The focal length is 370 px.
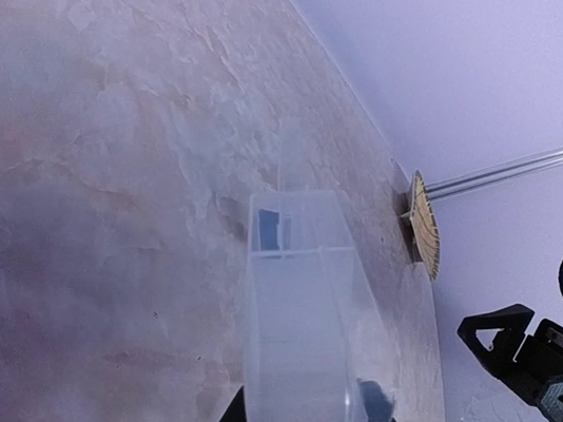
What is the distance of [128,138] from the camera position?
156 millimetres

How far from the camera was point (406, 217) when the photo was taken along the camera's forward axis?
1.974 feet

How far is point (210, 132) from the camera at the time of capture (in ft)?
0.694

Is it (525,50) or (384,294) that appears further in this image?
(525,50)

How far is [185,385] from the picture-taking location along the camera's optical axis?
0.146m

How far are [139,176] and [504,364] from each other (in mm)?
309

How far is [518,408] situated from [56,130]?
33.43 inches

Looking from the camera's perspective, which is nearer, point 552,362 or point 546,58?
point 552,362

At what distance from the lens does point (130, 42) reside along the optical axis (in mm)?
167

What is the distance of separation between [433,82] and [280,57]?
35.7 centimetres

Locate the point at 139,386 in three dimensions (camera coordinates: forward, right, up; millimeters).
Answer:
(127, -56, -68)

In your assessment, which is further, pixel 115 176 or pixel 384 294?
pixel 384 294

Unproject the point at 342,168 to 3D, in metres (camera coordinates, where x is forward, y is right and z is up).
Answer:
(0.398, 0.065, 0.046)

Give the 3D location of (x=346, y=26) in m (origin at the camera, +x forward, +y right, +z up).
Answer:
(0.480, 0.089, 0.262)

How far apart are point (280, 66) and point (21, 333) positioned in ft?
0.988

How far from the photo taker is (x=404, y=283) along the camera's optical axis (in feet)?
1.707

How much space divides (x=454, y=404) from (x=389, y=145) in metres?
0.571

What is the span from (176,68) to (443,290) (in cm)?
76.9

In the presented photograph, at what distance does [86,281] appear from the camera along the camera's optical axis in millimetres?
122

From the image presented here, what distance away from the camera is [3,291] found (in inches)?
3.66

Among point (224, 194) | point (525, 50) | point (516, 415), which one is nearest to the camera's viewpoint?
point (224, 194)

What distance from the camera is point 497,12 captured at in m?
0.428

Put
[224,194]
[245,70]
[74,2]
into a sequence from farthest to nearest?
[245,70] > [224,194] > [74,2]
